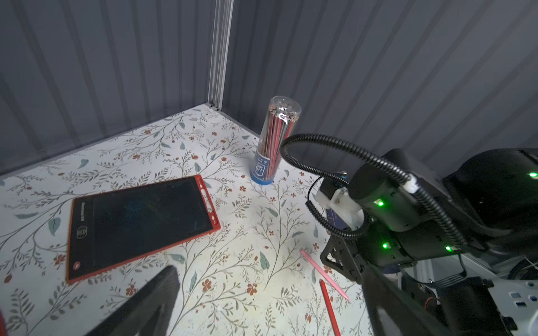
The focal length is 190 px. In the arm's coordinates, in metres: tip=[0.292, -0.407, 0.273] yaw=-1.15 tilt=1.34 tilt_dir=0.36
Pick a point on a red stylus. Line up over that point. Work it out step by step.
Red stylus: pixel (322, 282)
Spot straight below the gripper: below the picture
Gap right in the picture ≈ 0.174 m
Gap up in the picture ≈ 0.101 m
Picture right, in the arm's axes = (cos(yaw), sin(yaw)) = (cos(-1.15), sin(-1.15)) = (0.408, -0.913)
Picture up, in the arm's axes = (-sin(yaw), cos(yaw)) = (0.913, 0.408)
Move = gap right × picture right + gap up × picture up = 0.174 × (0.408, -0.913) + 0.101 × (0.913, 0.408) = (0.163, -0.118) m
Goal = tip + move = (0.292, -0.407) + (0.163, -0.118) = (0.455, -0.525) m
Length of the move = √(0.163² + (-0.118)²) = 0.201 m
Lined up before moving (within 0.02 m)? 0.201 ≥ 0.02, so no
